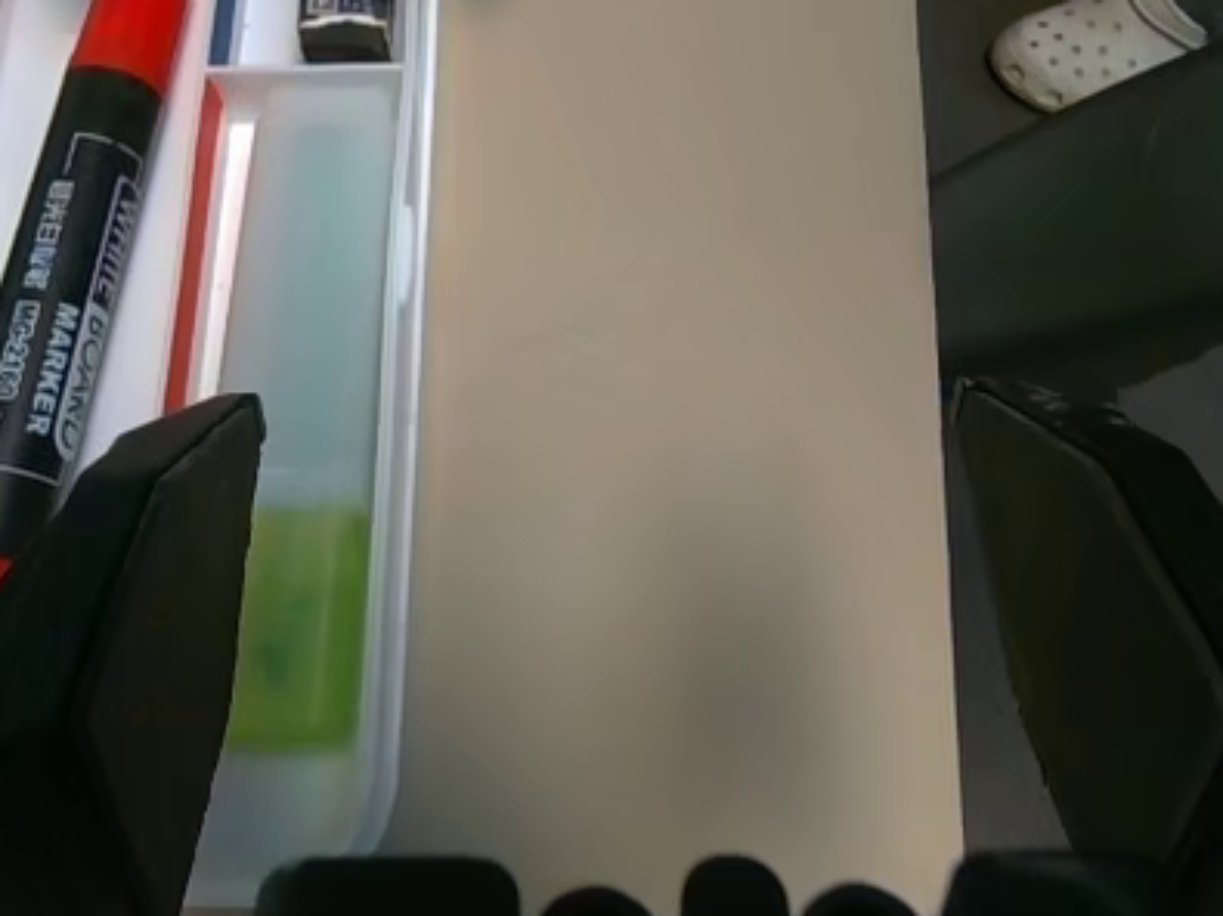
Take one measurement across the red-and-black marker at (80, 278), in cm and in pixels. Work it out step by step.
True size ≈ 1.8 cm
Edges: (11, 257), (118, 290)
Apparent size = √((118 - 11)² + (290 - 257)²) = 112 px
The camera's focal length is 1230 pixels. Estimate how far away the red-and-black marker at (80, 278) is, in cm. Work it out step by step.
Distance from the camera = focal length · true size / apparent size = 1230 · 1.8 / 112 = 19.8 cm
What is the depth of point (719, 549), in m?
0.20
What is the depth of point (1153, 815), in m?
0.09
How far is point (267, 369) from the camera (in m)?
0.20
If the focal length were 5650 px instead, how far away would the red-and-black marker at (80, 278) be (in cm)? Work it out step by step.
Distance from the camera = focal length · true size / apparent size = 5650 · 1.8 / 112 = 90.8 cm
